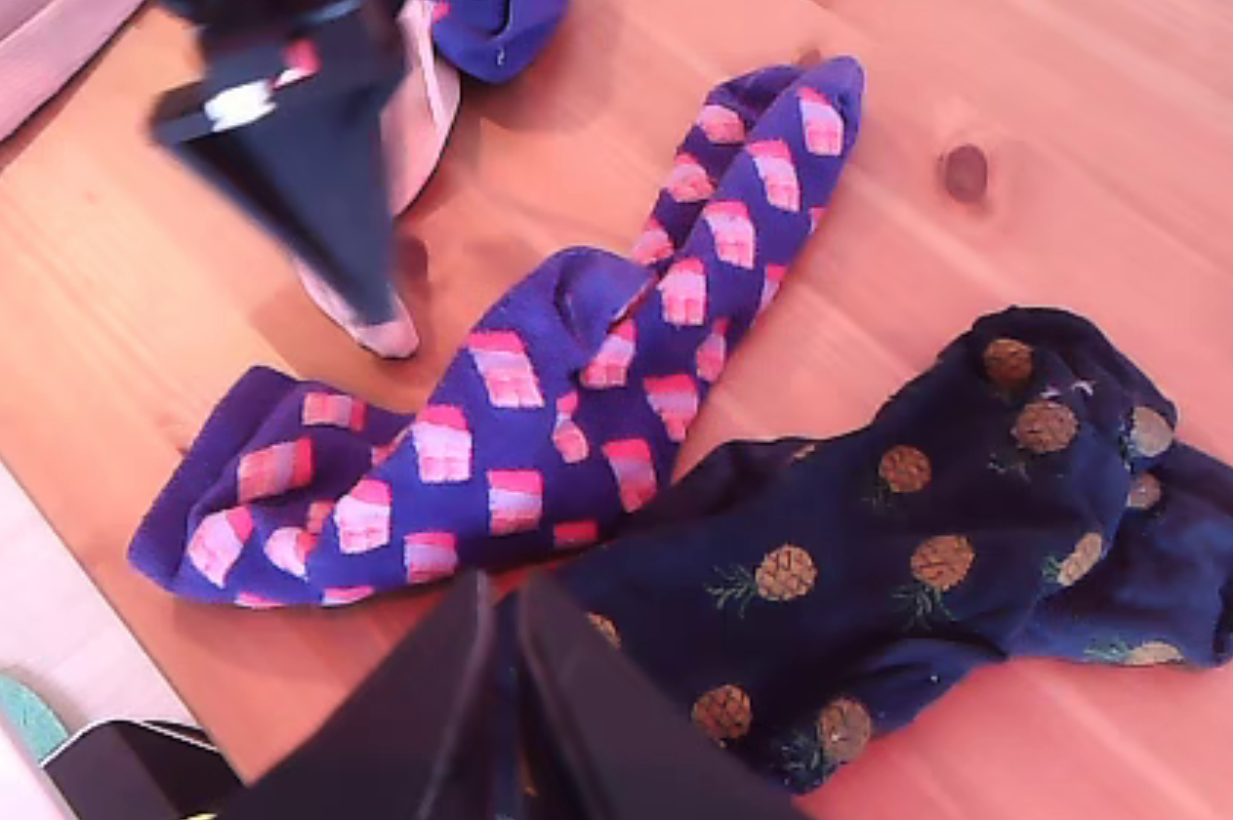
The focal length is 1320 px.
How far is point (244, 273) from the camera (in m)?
0.444
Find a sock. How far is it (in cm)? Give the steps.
Location: (308, 496)
Edges: (193, 595), (819, 216)
Apparent span = √((819 - 193)² + (595 - 216)²) = 732 px
Actual span ≈ 22.3 cm
Distance from the camera = focal length · actual span / apparent span = 1320 · 22.3 / 732 = 40.2 cm
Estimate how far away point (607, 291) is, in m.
0.368
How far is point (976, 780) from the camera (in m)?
0.342
